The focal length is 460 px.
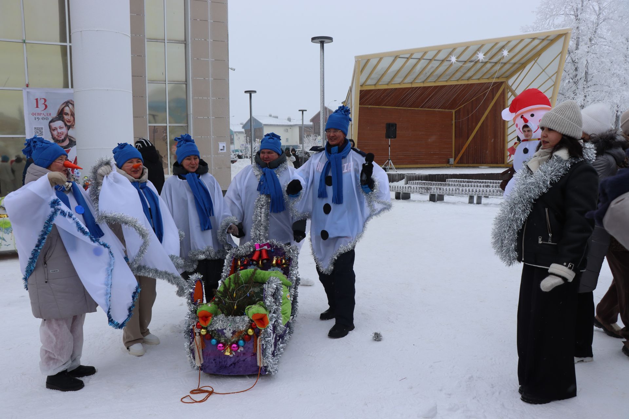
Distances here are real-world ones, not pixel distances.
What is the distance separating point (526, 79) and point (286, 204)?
65.0ft

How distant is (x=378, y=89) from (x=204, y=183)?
60.8ft

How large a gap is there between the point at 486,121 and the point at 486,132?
52 centimetres

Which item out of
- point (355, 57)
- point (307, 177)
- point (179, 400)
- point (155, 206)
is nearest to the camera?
point (179, 400)

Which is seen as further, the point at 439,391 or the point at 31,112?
the point at 31,112

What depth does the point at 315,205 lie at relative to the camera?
12.8 feet

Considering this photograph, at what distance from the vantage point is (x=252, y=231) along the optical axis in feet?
12.8

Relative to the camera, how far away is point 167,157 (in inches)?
437

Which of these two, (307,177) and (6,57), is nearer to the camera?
(307,177)

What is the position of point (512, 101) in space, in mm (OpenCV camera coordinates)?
(2396, -1300, 5559)

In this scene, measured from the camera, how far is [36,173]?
2.73 metres

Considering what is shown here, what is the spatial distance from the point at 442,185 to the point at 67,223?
11.6 m

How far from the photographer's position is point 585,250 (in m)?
2.45

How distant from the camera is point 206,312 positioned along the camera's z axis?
2.83 meters

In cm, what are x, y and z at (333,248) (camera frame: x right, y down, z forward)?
(15, 32, 379)

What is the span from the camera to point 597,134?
329 centimetres

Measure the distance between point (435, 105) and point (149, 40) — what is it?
58.0 ft

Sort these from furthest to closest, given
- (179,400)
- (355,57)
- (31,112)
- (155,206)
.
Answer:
(355,57) → (31,112) → (155,206) → (179,400)

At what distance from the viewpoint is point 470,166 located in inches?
991

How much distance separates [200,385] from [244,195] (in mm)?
1696

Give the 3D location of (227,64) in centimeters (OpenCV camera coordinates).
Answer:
(-216, -359, 1144)

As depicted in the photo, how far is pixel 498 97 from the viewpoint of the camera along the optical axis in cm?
2239

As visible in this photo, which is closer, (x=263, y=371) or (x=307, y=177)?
(x=263, y=371)
